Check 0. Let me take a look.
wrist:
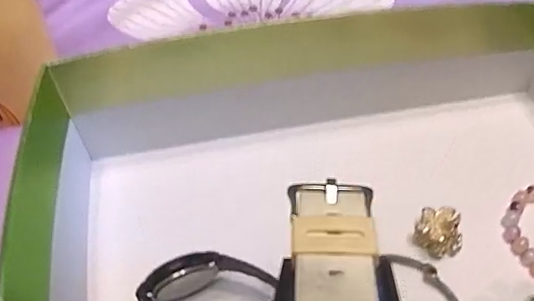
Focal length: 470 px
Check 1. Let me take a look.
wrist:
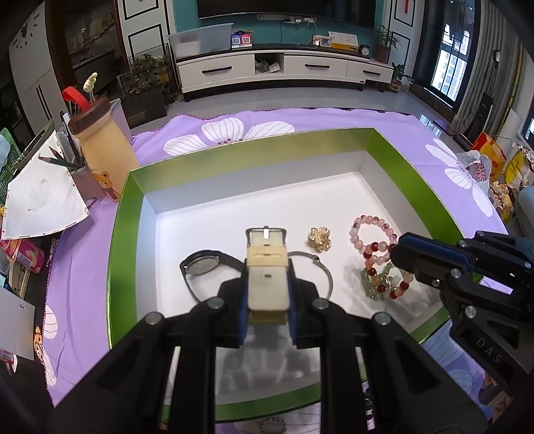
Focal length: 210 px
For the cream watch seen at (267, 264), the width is 0.8 in.
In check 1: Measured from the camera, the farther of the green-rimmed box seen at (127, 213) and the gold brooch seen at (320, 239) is the gold brooch.
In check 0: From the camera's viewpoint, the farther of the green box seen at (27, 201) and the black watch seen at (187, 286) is the black watch.
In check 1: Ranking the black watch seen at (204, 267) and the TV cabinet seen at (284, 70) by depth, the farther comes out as the TV cabinet.
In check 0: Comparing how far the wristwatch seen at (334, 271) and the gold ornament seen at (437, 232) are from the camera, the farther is the gold ornament.
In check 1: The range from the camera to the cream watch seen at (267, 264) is 4.2 in.
